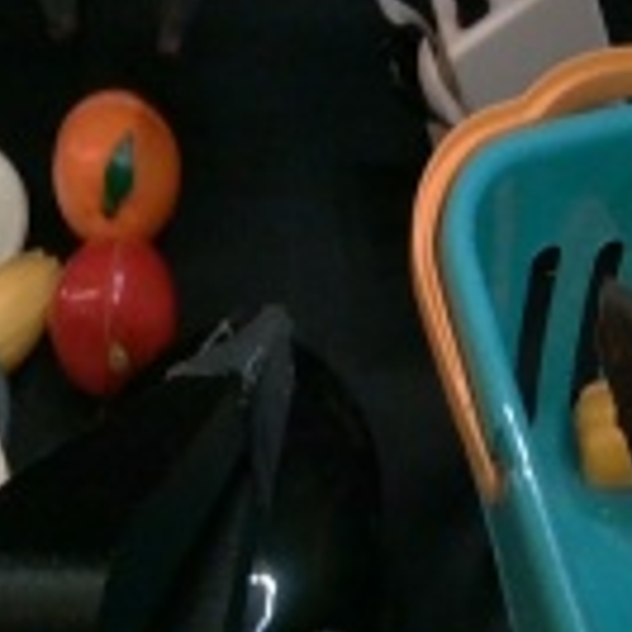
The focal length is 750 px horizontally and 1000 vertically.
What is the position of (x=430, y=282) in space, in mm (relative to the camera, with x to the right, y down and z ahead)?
(35, -8, 225)

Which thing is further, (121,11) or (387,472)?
(121,11)

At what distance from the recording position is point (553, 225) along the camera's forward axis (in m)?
0.270

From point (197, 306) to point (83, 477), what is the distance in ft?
0.919

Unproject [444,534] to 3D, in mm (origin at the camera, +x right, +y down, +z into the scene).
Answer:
(54, 69, 315)

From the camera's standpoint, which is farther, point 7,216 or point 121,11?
point 121,11

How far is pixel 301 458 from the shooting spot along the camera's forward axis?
0.289 m

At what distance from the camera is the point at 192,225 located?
395 mm

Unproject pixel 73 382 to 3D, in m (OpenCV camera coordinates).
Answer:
(-0.102, 0.021, 0.336)

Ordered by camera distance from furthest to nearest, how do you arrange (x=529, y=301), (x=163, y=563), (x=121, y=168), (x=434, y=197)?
(x=121, y=168) → (x=529, y=301) → (x=434, y=197) → (x=163, y=563)

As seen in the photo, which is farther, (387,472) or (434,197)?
(387,472)

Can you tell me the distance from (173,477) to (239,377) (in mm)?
26

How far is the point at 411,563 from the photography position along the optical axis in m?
0.309

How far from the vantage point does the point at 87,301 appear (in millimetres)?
316

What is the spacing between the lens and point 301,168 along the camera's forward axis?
1.364 ft

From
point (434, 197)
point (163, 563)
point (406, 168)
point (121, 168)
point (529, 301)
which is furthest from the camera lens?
point (406, 168)

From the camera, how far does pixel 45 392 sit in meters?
0.347

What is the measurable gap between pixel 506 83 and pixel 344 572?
0.162 m

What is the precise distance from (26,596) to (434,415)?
277 millimetres

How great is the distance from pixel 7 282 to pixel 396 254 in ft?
0.596

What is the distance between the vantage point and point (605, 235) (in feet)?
0.920

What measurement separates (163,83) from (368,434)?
0.225 metres

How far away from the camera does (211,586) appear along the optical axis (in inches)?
4.59
